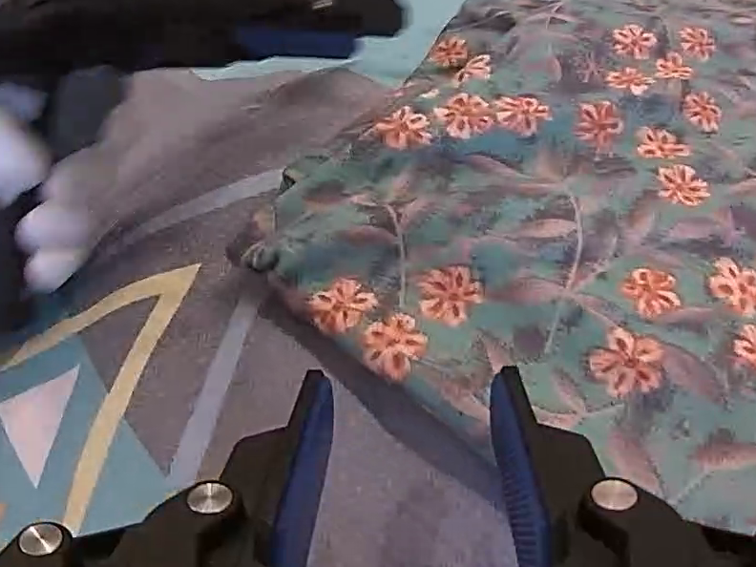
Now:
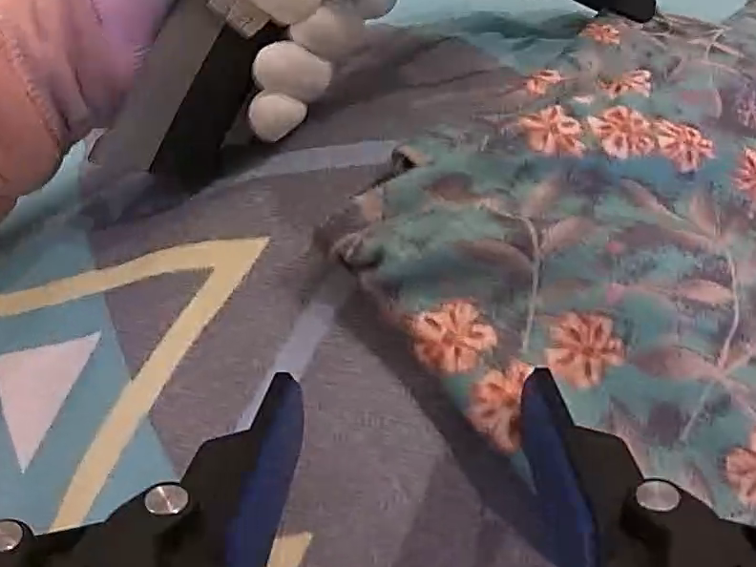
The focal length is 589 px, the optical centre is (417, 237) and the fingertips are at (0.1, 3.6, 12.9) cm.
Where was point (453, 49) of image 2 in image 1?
[333, 78]
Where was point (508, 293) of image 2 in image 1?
[382, 264]
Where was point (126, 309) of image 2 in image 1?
[97, 341]
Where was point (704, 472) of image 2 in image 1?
[572, 375]
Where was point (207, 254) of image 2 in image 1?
[154, 285]
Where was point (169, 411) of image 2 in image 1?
[140, 413]
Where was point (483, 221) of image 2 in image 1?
[354, 213]
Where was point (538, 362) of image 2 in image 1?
[414, 312]
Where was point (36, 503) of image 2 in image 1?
[49, 509]
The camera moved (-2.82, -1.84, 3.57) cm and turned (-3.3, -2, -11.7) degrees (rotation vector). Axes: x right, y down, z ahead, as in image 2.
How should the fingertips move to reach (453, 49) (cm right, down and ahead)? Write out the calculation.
In image 1: (333, 78)
Lens distortion: small
With the camera's turn undone = (333, 78) rotated by (3.3, 2, 11.7) degrees = (390, 30)
Parallax in x = 390 - 453 = -63 px
Pixels from centre = 390 - 417 = -27 px
Depth = (focal length * move right - pixels from centre * move ahead) / parallax = (589 * (-2.82) - (-27) * 3.57) / (-63) = (-1660.98 - (-96.39)) / (-63) = -1564.59 / (-63) = 24.8 cm
Right of the camera ~ 1.6 cm
Down from the camera ~ -8.2 cm
Offset = (right, down, depth) - fingertips = (1.6, -8.2, 24.8) - (0.1, 3.6, 12.9) = (1.5, -11.8, 11.9) cm
Between the fingers? no
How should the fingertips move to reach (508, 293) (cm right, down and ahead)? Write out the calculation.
In image 1: (382, 264)
Lens distortion: small
With the camera's turn undone = (382, 264) rotated by (3.3, 2, 11.7) degrees = (401, 225)
Parallax in x = 401 - 508 = -107 px
Pixels from centre = 401 - 417 = -16 px
Depth = (focal length * move right - pixels from centre * move ahead) / parallax = (589 * (-2.82) - (-16) * 3.57) / (-107) = (-1660.98 - (-57.12)) / (-107) = -1603.86 / (-107) = 15.0 cm
Right of the camera = (x - centre x) * depth / focal length = (508 - 417) * 15.0 / 589 = 2.3 cm
Down from the camera = (y - centre y) * depth / focal length = (293 - 237) * 15.0 / 589 = 1.4 cm
Offset = (right, down, depth) - fingertips = (2.3, 1.4, 15.0) - (0.1, 3.6, 12.9) = (2.2, -2.2, 2.1) cm
Between the fingers? no
